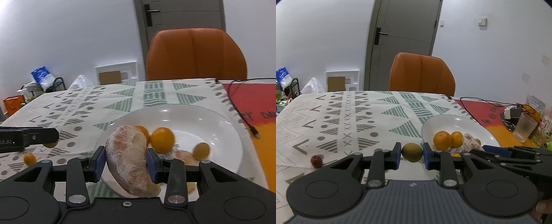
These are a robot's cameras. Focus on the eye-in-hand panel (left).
Of the point at (269, 115) and the wrapped peeled pomelo wedge at (128, 157), which sits deeper in the scene?
(1) the point at (269, 115)
(2) the wrapped peeled pomelo wedge at (128, 157)
Answer: 1
which one closer to camera, the plate at (224, 132) or the point at (182, 67)?
(1) the plate at (224, 132)
(2) the point at (182, 67)
Answer: 1
The small yellow fruit at (201, 151) or the small orange fruit at (29, 158), which one's closer?
(1) the small orange fruit
(2) the small yellow fruit
Answer: 2
Guess how far the point at (260, 182) is from the lens.
(1) 11.4 centimeters
(2) 8.1 centimeters
(3) 16.2 centimeters
(4) 22.8 centimeters
Answer: 3
Measure the straight-line distance from the point at (269, 115) to the point at (178, 110).
(1) 22.7 centimeters
(2) 34.0 centimeters
(3) 10.1 centimeters
(4) 15.2 centimeters
Answer: 1
dist the small orange fruit at (29, 158) to the plate at (224, 132)?
(1) 33.4 centimeters
(2) 70.5 centimeters
Answer: 1
